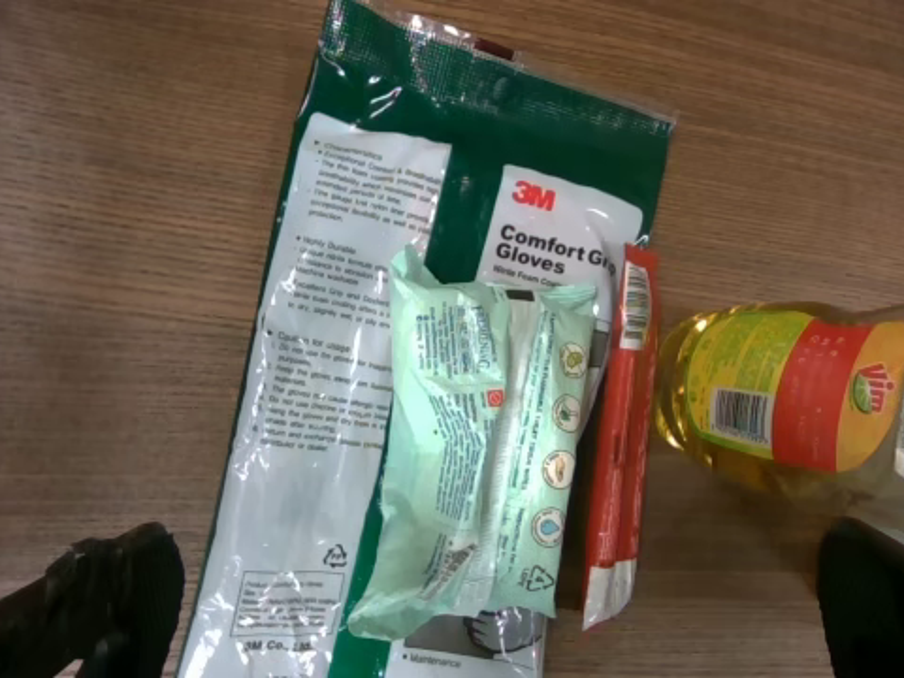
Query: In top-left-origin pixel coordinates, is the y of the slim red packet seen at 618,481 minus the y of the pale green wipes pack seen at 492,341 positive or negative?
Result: Positive
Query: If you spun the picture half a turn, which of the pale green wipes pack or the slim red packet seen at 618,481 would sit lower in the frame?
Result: The pale green wipes pack
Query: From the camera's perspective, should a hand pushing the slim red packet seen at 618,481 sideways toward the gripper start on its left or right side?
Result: Right
